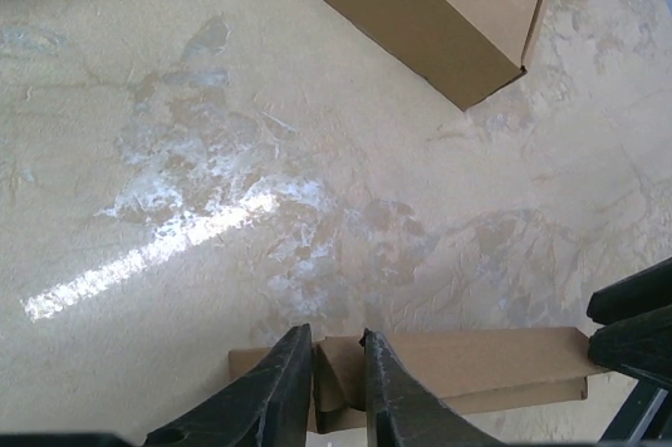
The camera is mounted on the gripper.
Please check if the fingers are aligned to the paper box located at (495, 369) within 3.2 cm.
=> No.
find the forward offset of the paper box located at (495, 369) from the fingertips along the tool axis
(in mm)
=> 5 mm.
